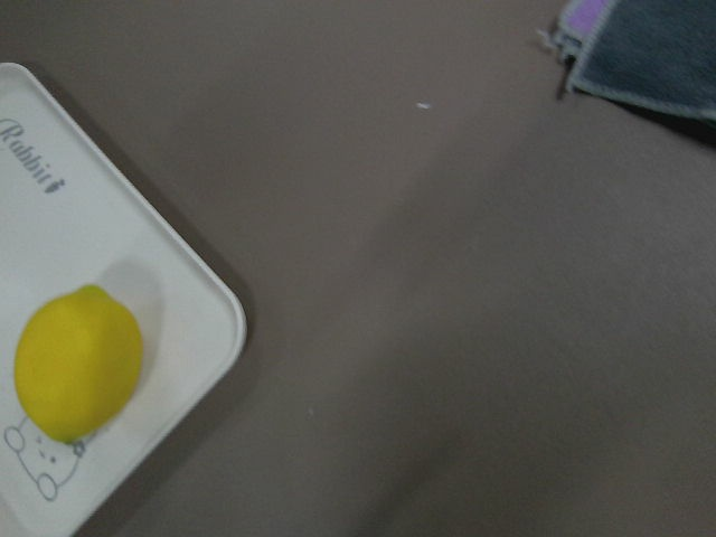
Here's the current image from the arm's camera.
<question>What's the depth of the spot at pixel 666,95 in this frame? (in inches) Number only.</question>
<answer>10.9</answer>
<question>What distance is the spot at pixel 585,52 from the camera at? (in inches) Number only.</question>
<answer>11.6</answer>
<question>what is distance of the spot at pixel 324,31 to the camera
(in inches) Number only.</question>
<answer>13.4</answer>
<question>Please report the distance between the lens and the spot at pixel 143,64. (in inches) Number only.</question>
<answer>14.5</answer>
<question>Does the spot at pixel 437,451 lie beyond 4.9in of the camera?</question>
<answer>Yes</answer>
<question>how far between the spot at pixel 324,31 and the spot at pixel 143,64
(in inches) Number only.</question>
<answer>5.3</answer>
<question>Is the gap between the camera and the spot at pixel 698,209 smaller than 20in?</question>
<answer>Yes</answer>
